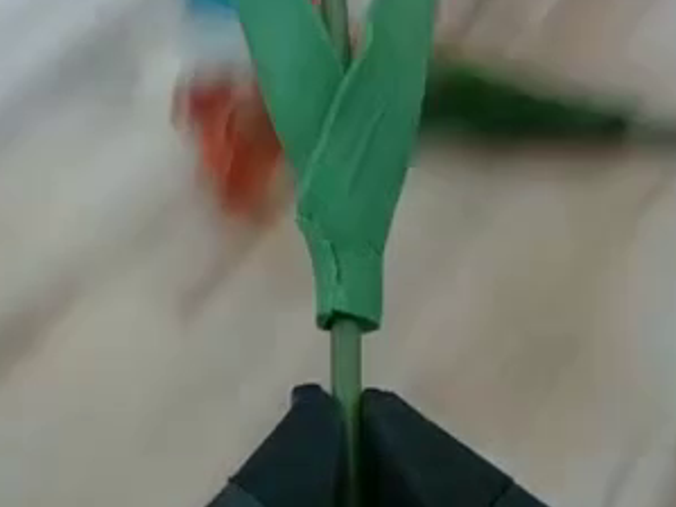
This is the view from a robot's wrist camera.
The distance from the camera to point (x=559, y=449) is 24.8 centimeters.
The distance from the camera to point (x=353, y=166) is 11.1 centimeters.
The distance from the camera to point (x=423, y=437) is 8.7 centimeters.
The distance from the camera to point (x=586, y=198) is 31.7 centimeters.
The distance from the camera to point (x=552, y=231) is 30.7 centimeters.
The distance from the camera to point (x=202, y=98) is 35.4 centimeters.
